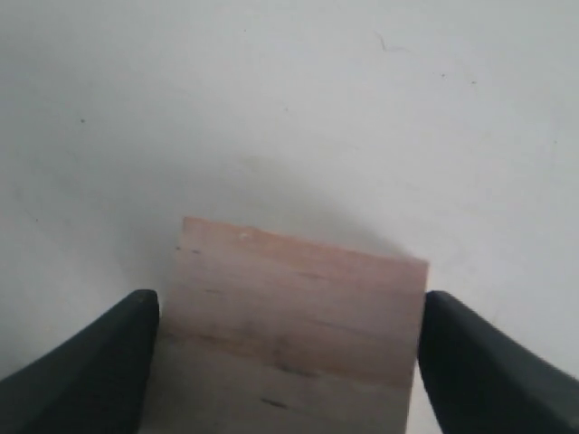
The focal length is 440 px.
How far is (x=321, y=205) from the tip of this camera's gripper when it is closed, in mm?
56

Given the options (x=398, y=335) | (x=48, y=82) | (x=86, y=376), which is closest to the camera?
(x=86, y=376)

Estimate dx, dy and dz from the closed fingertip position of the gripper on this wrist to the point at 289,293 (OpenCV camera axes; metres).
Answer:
(0.001, -0.010, -0.014)

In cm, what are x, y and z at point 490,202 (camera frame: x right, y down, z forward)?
(6.7, 0.1, 14.9)

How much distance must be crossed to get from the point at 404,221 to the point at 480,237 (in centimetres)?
2.5

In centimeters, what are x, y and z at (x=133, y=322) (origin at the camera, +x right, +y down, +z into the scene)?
(-3.3, 2.7, 9.7)

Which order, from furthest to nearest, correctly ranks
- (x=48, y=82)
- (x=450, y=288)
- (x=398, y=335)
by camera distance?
(x=48, y=82), (x=450, y=288), (x=398, y=335)

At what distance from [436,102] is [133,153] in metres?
0.127

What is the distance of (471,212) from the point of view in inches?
5.93

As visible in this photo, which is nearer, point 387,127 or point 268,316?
point 268,316

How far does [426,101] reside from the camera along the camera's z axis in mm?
162

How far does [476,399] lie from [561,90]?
0.368 ft

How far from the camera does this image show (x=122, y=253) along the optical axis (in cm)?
18.9

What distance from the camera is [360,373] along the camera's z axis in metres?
0.099

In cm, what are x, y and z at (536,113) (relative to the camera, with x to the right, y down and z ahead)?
(8.3, -2.9, 15.0)

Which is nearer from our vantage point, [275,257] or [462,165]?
[275,257]

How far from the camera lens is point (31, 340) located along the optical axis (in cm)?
19.5

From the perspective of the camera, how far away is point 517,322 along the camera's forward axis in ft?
0.462

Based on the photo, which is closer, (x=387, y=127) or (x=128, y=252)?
(x=387, y=127)

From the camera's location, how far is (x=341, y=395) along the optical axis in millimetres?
99

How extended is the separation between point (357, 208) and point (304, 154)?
30 mm

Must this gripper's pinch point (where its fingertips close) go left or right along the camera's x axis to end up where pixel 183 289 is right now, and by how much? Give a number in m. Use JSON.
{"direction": "left", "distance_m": 0.026}

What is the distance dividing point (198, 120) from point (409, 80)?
0.087 metres

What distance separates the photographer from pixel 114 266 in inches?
7.45

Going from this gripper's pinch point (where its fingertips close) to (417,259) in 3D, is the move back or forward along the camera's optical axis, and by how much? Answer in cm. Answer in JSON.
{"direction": "forward", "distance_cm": 3.3}

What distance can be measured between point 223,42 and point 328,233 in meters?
0.095

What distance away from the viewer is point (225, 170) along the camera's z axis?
181mm
